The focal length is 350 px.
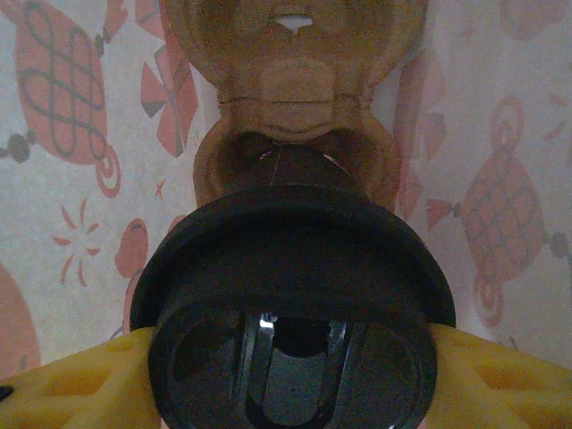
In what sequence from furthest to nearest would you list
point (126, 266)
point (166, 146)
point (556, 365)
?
point (166, 146) → point (126, 266) → point (556, 365)

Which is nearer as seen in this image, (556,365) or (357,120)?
(556,365)

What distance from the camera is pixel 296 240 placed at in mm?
76

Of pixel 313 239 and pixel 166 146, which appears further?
pixel 166 146

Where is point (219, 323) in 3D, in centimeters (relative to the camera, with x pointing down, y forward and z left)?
(2.3, 7.3, 1.4)

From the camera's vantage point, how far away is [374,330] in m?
0.073

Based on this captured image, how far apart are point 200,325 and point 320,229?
1.31 inches

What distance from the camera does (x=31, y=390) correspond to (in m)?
0.065

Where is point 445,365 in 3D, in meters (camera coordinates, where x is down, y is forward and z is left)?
(0.033, 0.075, -0.034)

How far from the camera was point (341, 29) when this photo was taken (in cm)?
14.1

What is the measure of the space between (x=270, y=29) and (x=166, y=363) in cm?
13.1

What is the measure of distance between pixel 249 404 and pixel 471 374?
0.048 meters

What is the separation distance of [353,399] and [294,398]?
0.014 metres

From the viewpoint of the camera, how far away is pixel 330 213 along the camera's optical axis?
77 millimetres

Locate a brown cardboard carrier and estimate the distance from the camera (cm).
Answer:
(295, 117), 14.6 cm

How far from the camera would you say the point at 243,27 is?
5.52 inches

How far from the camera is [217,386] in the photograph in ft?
0.255

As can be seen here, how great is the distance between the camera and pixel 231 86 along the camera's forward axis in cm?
14.2

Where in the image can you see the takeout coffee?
(295, 313)
